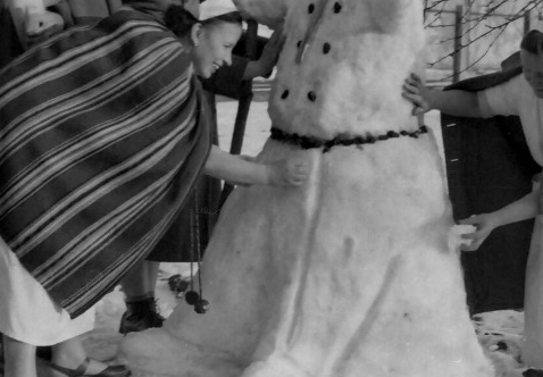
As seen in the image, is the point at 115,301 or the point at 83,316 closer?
the point at 83,316

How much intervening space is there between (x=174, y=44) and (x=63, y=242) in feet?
2.22

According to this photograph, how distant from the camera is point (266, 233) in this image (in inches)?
143

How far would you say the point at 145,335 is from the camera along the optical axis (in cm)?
375

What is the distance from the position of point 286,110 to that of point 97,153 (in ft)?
2.31

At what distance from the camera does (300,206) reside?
3.53 metres

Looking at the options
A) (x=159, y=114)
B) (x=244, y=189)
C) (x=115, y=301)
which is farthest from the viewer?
(x=115, y=301)

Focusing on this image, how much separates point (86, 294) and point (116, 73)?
66cm

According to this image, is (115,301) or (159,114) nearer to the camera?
(159,114)

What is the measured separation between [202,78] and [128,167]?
655 mm

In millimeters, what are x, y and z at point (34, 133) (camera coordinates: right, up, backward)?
(-682, 161, -3112)

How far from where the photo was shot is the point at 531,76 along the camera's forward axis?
3.38m

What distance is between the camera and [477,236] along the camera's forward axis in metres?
3.45

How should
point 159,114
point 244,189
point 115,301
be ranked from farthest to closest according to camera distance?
1. point 115,301
2. point 244,189
3. point 159,114

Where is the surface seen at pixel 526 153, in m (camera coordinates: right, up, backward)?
(0.91, 0.12, -3.71)

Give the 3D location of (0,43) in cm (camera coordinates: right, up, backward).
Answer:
(-89, 48, -352)

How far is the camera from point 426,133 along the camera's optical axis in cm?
361

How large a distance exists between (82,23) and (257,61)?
62cm

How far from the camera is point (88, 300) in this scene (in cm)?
322

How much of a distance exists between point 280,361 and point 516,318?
1642 mm

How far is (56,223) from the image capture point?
3.15m

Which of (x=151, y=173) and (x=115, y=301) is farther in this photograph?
(x=115, y=301)

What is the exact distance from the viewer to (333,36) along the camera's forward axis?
3.47 meters
